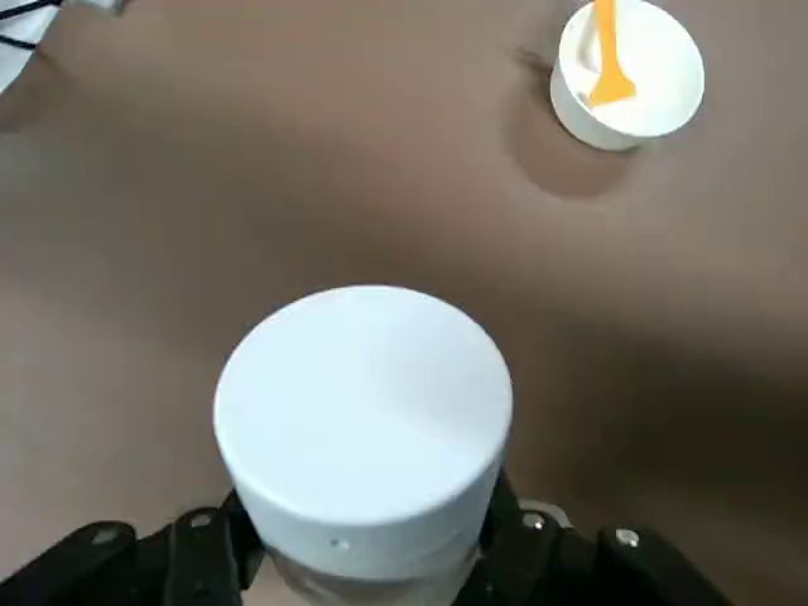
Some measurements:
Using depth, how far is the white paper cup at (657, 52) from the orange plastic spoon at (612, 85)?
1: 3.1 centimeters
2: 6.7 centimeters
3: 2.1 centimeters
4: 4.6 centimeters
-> 4
